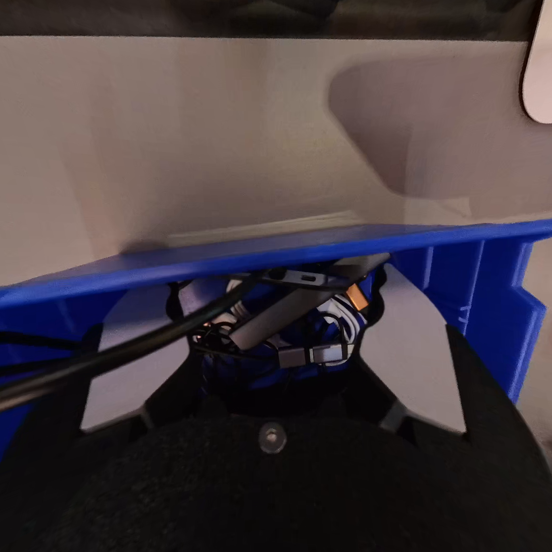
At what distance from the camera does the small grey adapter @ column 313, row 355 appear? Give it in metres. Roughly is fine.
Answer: 0.18 m.
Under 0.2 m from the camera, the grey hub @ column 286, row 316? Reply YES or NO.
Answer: YES.
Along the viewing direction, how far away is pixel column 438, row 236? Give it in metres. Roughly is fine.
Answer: 0.08 m.
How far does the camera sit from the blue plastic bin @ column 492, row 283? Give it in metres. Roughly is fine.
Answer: 0.11 m.
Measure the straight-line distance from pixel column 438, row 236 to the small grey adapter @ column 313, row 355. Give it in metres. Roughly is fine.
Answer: 0.13 m.
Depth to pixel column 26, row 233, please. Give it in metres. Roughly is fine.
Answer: 0.14 m.
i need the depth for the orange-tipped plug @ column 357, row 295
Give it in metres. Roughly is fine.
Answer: 0.17 m.
